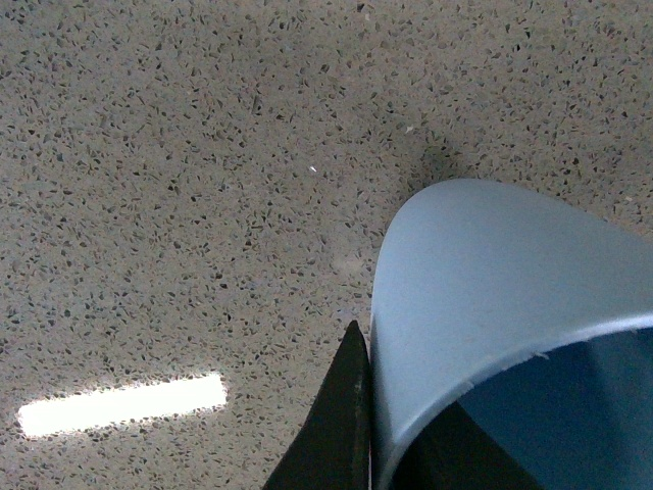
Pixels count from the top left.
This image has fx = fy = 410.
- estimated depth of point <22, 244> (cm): 16.9
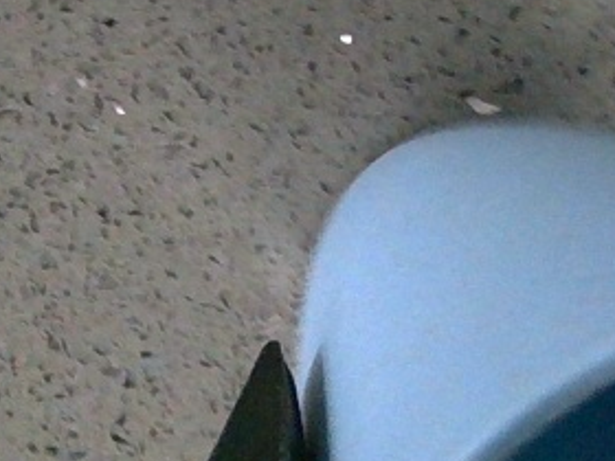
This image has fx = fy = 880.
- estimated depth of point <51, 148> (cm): 17.0
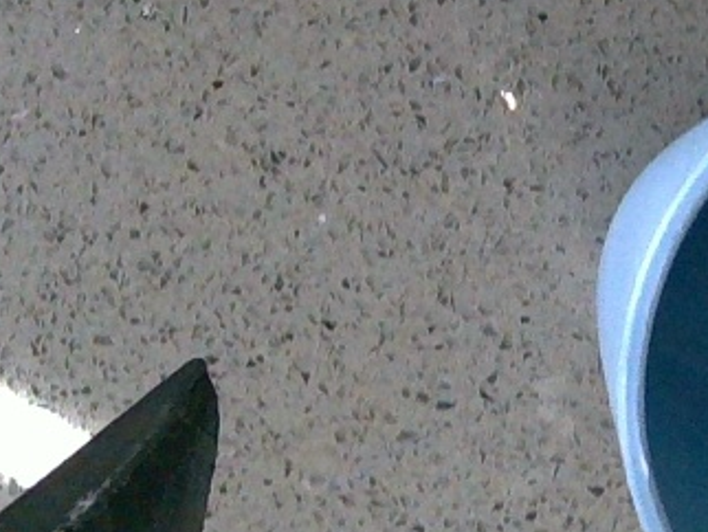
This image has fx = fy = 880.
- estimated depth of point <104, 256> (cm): 20.4
